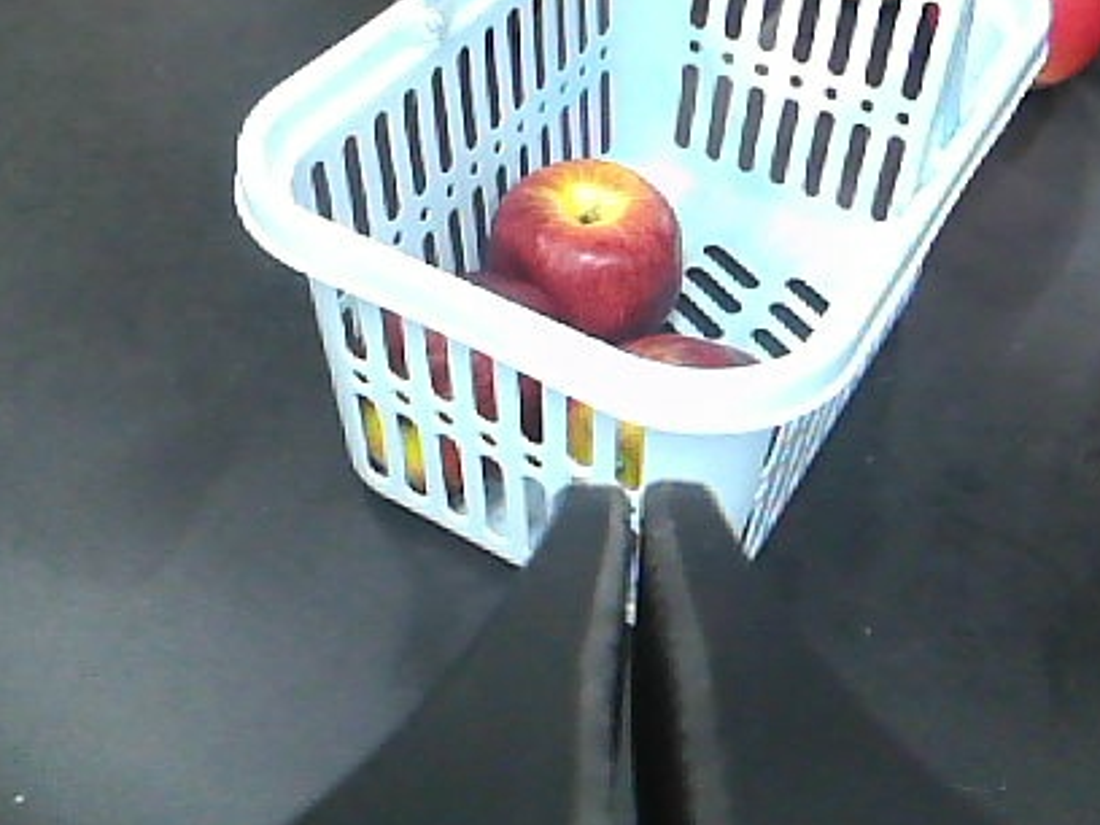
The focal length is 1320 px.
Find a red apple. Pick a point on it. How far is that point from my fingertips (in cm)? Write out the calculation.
Where the fingertips would meet: at (657, 583), depth ≈ 12.0 cm
Red apple: at (581, 230), depth ≈ 49.7 cm
Ahead = object depth − fingertip depth = 49.7 − 12.0 = 37.7 cm
Right of the fingertips ≈ -2.9 cm
Down from the fingertips ≈ -3.9 cm
Total distance = √(ahead² + right² + down²) = √(37.7² + (-2.9)² + (-3.9)²) = 38.0 cm
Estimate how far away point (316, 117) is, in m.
0.423
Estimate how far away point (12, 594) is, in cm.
44.5
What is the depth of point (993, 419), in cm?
53.7
